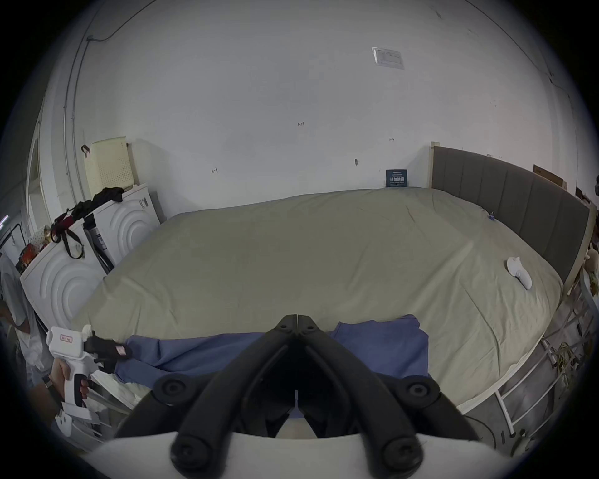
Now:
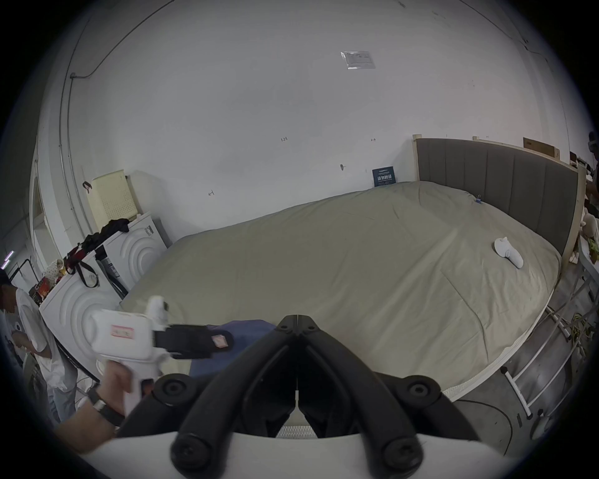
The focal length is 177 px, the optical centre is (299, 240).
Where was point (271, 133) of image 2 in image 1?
[289, 115]
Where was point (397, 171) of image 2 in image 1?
[410, 175]
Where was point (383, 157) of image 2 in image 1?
[399, 159]
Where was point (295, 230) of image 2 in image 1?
[304, 220]
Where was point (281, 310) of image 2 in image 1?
[292, 308]
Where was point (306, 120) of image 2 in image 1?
[327, 108]
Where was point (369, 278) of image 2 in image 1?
[390, 281]
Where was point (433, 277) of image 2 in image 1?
[453, 287]
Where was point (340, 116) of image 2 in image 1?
[362, 110]
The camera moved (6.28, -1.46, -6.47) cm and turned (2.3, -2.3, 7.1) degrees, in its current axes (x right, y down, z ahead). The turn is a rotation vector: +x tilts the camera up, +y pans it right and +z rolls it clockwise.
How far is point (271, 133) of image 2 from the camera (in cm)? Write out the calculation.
Match in image 1: (289, 115)
Lens distortion: too large to triangulate
Depth ≈ 103.1 cm
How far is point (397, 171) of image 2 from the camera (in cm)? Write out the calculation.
Match in image 1: (410, 175)
Lens distortion: too large to triangulate
Depth ≈ 114.5 cm
